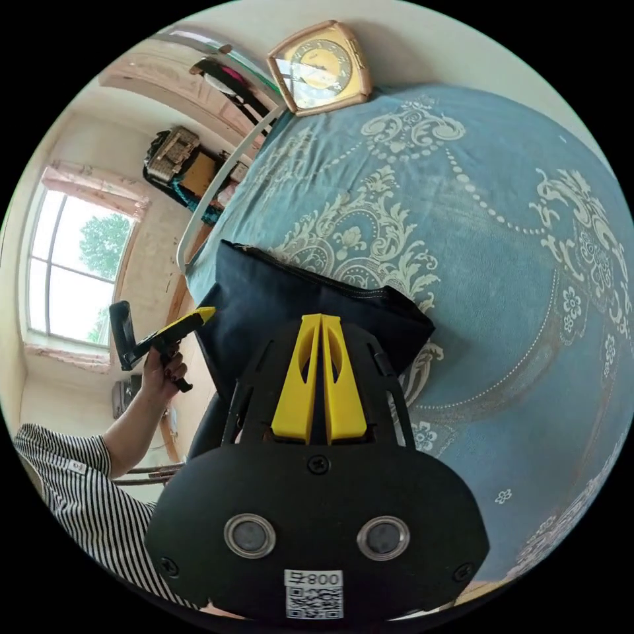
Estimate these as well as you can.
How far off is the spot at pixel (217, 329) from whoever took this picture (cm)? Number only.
44.2
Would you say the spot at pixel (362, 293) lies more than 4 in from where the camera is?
Yes.
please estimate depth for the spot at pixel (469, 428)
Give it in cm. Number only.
17.5
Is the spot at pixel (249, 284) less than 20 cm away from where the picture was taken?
No.
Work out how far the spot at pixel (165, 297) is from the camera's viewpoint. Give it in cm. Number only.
269.7
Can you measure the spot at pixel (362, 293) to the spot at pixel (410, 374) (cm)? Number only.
13.4
